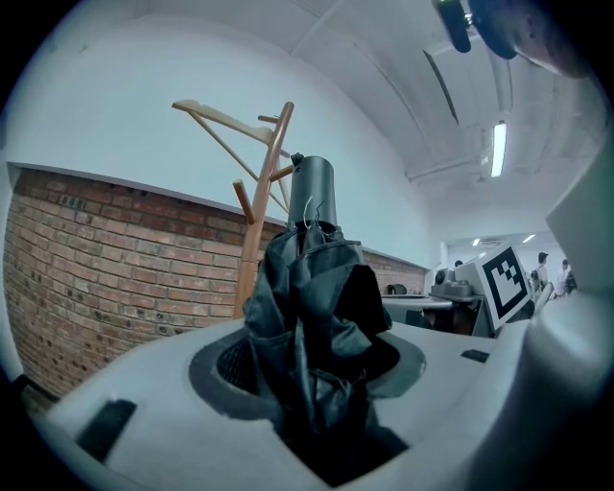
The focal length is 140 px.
sensor-to-spot at (256,207) distance ... 28.2 centimeters
additional distance the spot at (413,147) beyond the spot at (369,218) ... 55.2 centimeters
real distance the spot at (411,320) to the spot at (369,218) ... 110.9 centimeters
